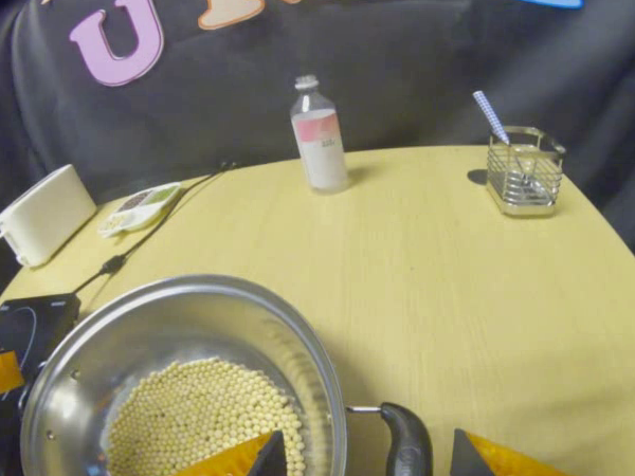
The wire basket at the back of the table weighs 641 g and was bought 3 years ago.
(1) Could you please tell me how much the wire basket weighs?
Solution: The wire basket weighs 641 g.
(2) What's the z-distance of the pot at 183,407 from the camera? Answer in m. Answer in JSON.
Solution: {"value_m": 0.23}
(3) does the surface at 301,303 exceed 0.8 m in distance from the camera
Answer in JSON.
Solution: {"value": false}
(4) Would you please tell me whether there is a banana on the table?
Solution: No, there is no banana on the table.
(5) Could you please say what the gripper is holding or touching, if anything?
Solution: Nothing, as far as can be seen.
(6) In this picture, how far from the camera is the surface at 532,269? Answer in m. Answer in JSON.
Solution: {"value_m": 0.29}
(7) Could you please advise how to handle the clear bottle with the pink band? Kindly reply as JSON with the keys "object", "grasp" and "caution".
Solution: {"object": "clear bottle with a pink band", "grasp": "close gently around the middle of the body and keep it upright", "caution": "avoid squeezing hard or tipping it, in case it deforms or spills"}
